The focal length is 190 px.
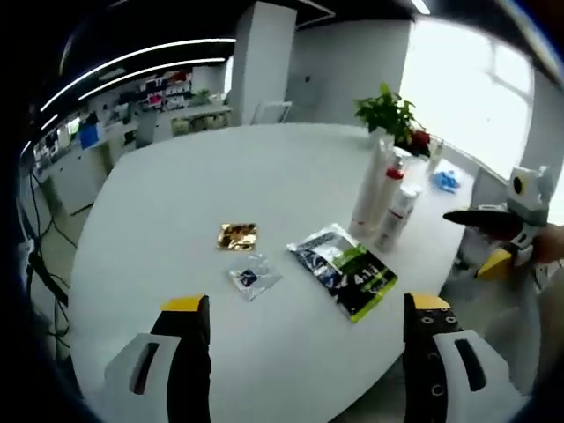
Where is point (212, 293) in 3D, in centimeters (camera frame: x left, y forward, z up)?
(11.7, 21.5, -10.2)

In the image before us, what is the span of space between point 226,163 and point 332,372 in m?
0.574

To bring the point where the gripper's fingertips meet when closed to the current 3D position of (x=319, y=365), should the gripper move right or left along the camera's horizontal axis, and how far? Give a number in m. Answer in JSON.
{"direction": "right", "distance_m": 0.024}

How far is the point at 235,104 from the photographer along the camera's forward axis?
2.268m

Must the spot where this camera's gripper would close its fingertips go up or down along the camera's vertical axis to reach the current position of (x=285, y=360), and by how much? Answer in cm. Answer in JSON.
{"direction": "down", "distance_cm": 10.9}

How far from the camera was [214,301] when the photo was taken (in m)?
0.206

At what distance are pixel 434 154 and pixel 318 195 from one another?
147.8 centimetres

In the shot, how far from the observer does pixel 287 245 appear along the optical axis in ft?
0.987

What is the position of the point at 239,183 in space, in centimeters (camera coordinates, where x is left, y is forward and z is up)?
(15.2, 44.0, 8.2)

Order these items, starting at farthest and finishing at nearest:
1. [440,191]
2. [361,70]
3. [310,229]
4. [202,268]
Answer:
[361,70] > [440,191] > [310,229] > [202,268]

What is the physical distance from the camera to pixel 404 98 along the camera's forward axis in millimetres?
1685

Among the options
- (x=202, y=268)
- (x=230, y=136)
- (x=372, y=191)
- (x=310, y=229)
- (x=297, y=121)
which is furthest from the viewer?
(x=297, y=121)

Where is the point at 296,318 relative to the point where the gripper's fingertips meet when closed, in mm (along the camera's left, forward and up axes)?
(2, 82, -75)

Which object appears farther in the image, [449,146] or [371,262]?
[449,146]

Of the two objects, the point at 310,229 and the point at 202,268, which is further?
the point at 310,229

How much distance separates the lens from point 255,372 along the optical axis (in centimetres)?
14.5

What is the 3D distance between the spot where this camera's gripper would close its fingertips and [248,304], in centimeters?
12.5

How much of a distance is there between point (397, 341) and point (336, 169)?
1.675ft

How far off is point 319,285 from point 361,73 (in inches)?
108.26

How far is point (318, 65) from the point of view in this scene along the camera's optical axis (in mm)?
2221

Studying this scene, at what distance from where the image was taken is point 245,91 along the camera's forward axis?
80.03 inches

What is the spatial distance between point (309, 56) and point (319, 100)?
2.833 ft

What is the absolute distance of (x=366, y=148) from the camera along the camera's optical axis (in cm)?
87.8

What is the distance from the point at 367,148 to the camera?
2.896 feet

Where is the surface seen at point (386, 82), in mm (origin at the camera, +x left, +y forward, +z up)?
(-1096, 1735, 1719)

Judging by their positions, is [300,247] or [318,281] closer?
[318,281]

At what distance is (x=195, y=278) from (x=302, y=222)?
21.5 cm
